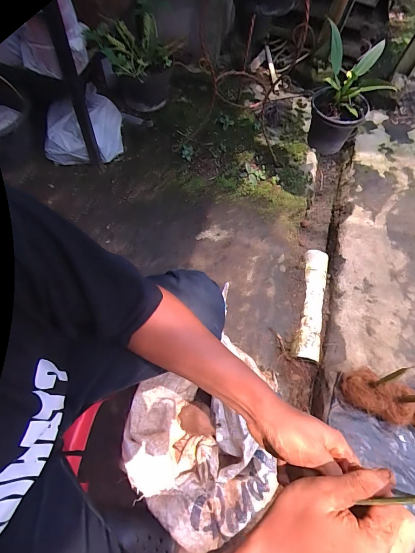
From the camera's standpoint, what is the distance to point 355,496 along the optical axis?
0.256 m

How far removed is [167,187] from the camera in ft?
3.756

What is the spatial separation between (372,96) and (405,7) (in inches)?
41.60

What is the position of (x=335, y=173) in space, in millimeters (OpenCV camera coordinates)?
(576, -462, 1385)

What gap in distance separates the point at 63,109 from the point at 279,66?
109.3 cm

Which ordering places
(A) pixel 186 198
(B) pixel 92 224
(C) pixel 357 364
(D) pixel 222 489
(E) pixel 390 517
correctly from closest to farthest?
1. (E) pixel 390 517
2. (D) pixel 222 489
3. (C) pixel 357 364
4. (B) pixel 92 224
5. (A) pixel 186 198

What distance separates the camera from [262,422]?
34.7 centimetres

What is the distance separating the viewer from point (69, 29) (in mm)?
797

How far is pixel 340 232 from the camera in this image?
114.3 cm

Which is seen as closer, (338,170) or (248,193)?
(248,193)

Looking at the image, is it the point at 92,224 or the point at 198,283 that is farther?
the point at 92,224

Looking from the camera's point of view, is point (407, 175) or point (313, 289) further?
point (407, 175)

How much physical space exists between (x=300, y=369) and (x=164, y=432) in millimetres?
474

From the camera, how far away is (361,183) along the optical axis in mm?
1243

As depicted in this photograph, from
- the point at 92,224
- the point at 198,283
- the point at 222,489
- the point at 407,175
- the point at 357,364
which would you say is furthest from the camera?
the point at 407,175

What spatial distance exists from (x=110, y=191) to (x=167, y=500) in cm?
94.7

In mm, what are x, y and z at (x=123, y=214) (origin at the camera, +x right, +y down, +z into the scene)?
(-286, -212, 1050)

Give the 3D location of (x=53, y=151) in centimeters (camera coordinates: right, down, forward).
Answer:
(-53.7, -43.7, 107.8)

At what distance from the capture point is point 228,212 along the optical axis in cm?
112.3

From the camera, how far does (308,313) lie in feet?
3.269

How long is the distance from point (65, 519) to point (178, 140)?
4.068ft

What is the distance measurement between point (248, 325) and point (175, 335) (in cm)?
57.7

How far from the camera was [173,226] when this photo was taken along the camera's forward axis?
3.287 ft
